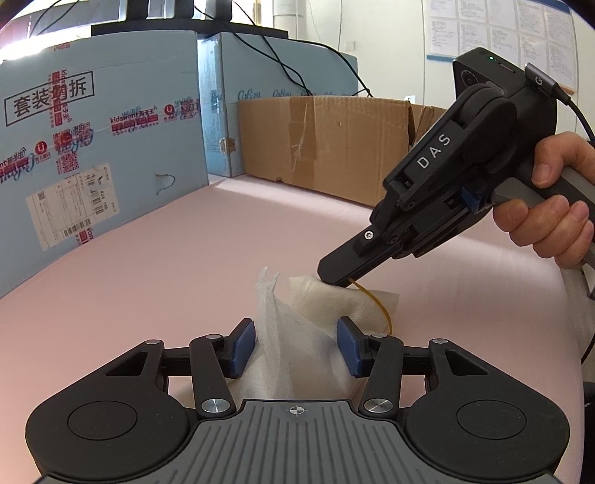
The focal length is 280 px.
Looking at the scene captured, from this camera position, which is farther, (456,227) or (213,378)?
(456,227)

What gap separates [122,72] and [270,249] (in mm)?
320

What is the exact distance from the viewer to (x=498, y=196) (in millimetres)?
129

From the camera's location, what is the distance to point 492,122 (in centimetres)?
9.6

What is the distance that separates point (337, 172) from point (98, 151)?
32.6 cm

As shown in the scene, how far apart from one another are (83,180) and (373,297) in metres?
0.363

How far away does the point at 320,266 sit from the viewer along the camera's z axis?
164 mm

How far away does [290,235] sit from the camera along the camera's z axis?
0.968 feet

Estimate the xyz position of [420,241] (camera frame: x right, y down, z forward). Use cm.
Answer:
(8.1, -1.0, 17.3)

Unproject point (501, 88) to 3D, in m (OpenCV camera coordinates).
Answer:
(0.125, -0.104, 0.112)

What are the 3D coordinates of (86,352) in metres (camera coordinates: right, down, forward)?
(-0.158, 0.071, 0.152)

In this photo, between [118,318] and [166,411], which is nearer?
[166,411]

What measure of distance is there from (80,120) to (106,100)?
0.044 meters

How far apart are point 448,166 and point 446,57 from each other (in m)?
2.019

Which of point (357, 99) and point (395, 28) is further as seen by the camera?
point (395, 28)

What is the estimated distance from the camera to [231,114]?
435 mm

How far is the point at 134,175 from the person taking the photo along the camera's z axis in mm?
333

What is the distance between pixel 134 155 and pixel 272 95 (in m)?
0.300

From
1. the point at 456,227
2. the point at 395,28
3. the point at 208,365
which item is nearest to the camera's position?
the point at 208,365

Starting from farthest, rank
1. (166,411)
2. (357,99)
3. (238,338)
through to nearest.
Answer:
(357,99) > (238,338) > (166,411)

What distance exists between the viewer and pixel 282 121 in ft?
1.240

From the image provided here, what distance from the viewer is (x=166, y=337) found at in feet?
0.567

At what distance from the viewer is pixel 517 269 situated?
22.8 centimetres
